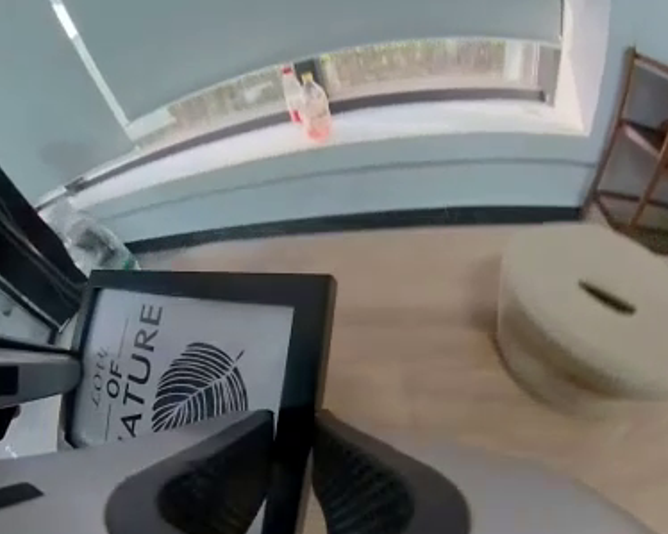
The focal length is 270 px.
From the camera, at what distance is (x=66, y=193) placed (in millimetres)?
1403

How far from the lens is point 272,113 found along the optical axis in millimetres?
1105

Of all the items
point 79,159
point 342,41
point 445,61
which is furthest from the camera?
point 79,159

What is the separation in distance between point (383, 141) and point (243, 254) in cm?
77.2

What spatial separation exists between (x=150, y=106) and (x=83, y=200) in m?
0.841

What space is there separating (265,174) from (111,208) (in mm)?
934

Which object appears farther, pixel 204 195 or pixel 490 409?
pixel 204 195

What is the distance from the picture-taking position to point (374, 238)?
1120 millimetres

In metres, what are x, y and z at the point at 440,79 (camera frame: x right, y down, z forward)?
(0.478, -0.796, 1.021)

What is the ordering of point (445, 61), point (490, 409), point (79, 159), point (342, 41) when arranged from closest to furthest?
1. point (490, 409)
2. point (342, 41)
3. point (445, 61)
4. point (79, 159)

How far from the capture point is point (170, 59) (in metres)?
0.815

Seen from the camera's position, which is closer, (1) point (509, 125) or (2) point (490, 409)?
(2) point (490, 409)

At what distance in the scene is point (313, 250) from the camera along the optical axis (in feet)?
3.725

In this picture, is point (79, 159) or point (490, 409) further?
point (79, 159)

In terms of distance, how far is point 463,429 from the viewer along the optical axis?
64.1 cm

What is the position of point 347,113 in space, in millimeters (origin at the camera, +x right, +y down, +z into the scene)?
(71, -639, 1052)

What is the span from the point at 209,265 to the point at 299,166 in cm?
65.4

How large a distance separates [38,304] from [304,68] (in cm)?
187.2

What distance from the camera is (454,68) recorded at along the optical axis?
0.990 m

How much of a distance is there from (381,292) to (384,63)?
94.0 centimetres

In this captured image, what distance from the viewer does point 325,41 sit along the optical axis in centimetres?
80.9

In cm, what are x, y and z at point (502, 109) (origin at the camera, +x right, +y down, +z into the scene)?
(67.7, -60.7, 92.0)

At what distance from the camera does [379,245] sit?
109.0cm
